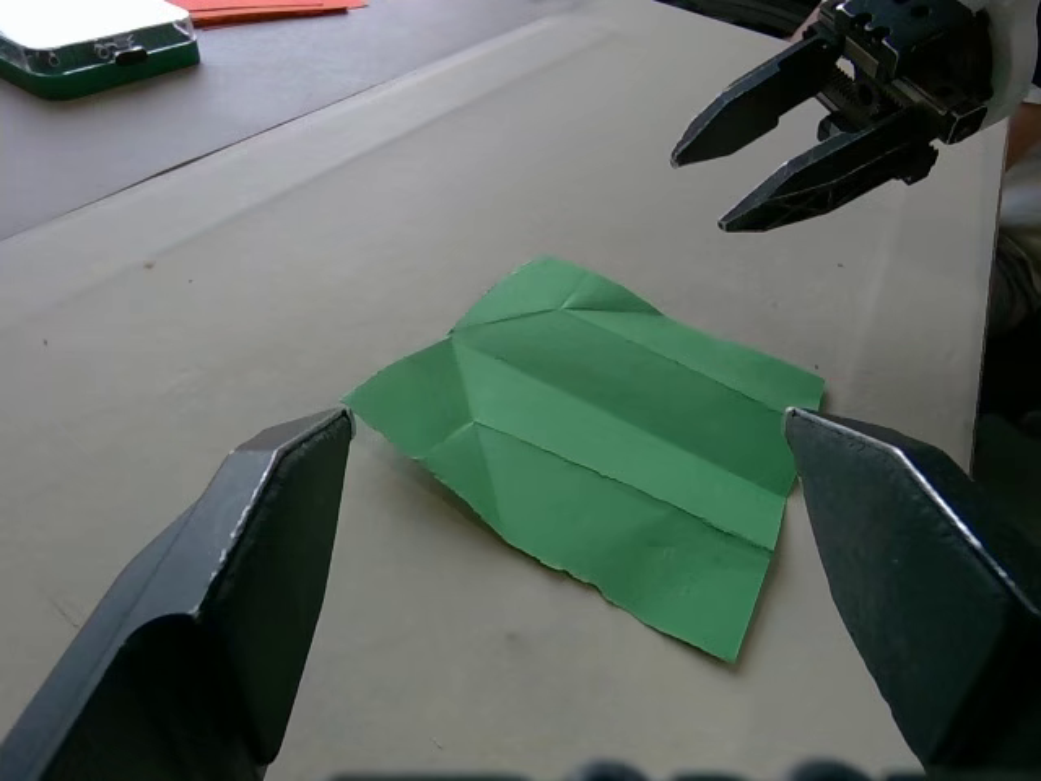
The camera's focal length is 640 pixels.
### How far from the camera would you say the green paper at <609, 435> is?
9.1 in.

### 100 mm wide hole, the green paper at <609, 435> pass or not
No.

